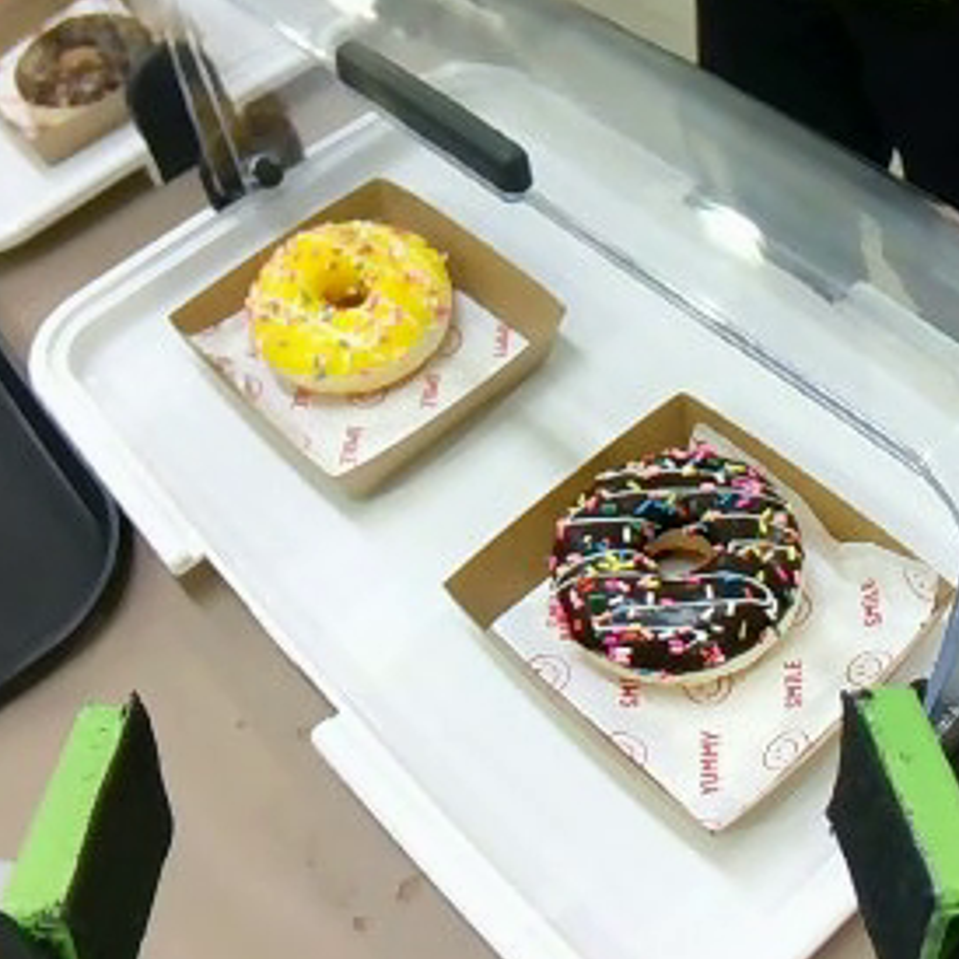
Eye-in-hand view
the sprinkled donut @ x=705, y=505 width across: 89 millimeters
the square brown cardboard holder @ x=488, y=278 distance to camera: 586 millimeters
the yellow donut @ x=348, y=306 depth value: 581 millimeters
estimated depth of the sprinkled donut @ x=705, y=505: 464 millimeters
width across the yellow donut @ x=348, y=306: 94 millimeters
